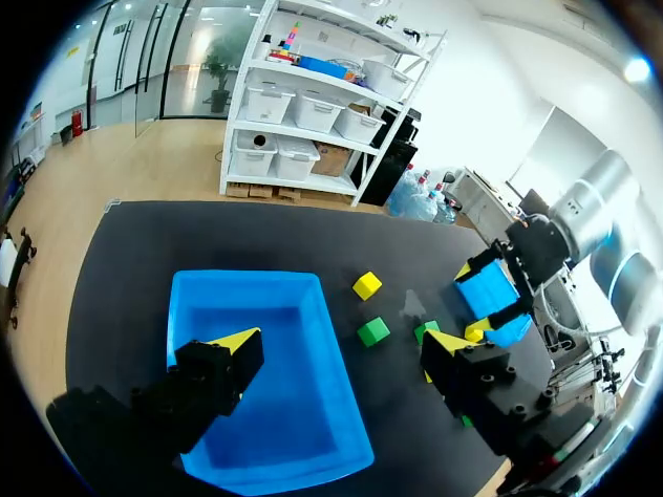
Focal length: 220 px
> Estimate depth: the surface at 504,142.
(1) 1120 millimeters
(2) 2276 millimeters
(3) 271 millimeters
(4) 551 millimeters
(2)
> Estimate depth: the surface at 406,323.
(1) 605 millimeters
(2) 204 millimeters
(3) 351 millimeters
(3)
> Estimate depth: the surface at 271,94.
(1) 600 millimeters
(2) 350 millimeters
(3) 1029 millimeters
(3)
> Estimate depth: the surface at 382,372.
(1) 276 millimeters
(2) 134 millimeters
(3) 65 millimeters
(1)
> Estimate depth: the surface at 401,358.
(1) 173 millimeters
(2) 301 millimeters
(2)
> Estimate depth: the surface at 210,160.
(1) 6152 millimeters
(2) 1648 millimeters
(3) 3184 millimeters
(2)
